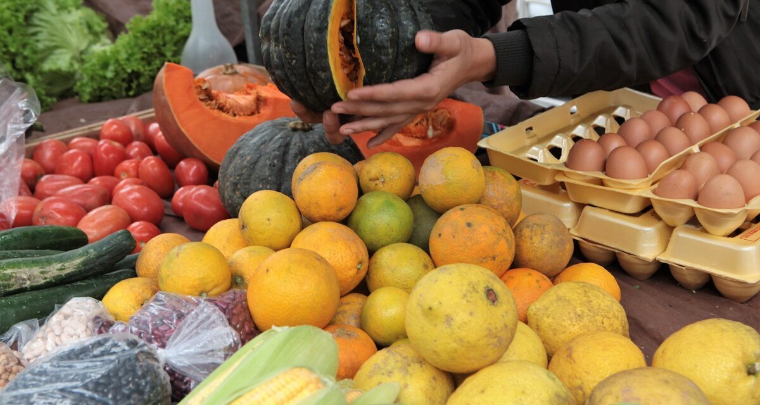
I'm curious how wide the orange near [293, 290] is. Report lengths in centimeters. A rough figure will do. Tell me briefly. It's about 7 cm across.
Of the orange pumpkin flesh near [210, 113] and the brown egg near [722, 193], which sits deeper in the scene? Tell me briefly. The orange pumpkin flesh, I'd say.
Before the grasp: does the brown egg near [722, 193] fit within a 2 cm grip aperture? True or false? False
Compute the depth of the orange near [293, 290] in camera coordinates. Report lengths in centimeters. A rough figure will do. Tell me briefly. About 61 cm.
